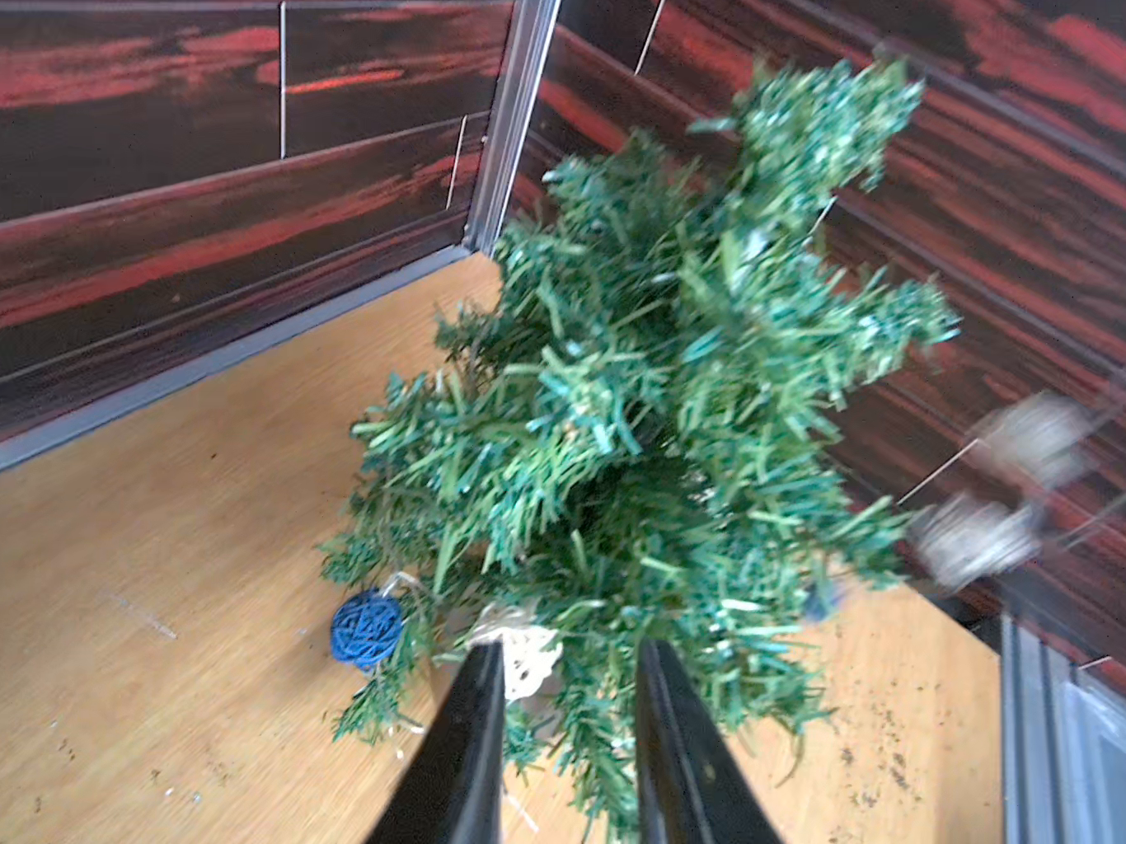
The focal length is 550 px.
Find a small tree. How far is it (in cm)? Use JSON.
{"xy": [600, 478], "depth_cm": 20.8}
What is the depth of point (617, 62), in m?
0.568
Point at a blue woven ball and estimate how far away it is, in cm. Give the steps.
Position in the image: (369, 622)
Edge pixels: (334, 615), (397, 643)
Apparent size = √((397 - 334)² + (643 - 615)²) = 69 px
True size ≈ 3.0 cm
Depth = focal length × true size / apparent size = 550 × 3.0 / 69 = 23.9 cm
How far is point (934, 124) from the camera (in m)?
0.444
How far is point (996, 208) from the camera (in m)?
0.442
